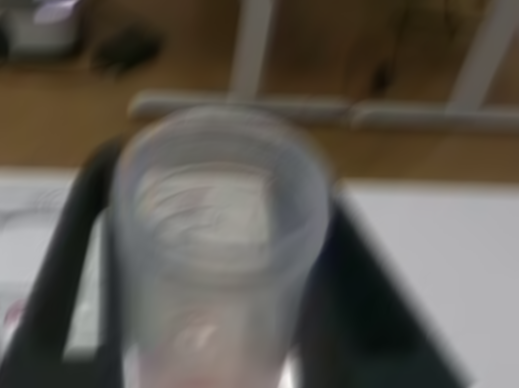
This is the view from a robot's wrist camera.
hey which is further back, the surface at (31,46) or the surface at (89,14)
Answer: the surface at (89,14)
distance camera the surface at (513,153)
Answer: about 1.72 metres
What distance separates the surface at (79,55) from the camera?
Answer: about 1.78 metres
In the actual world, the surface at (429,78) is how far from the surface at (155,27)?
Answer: about 0.88 metres
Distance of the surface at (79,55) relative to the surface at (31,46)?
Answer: about 0.16 metres
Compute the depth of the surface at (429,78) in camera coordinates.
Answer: about 1.99 metres
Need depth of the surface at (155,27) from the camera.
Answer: about 2.01 metres
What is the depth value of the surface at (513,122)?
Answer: about 1.80 metres
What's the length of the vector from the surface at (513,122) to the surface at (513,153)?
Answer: about 0.13 metres
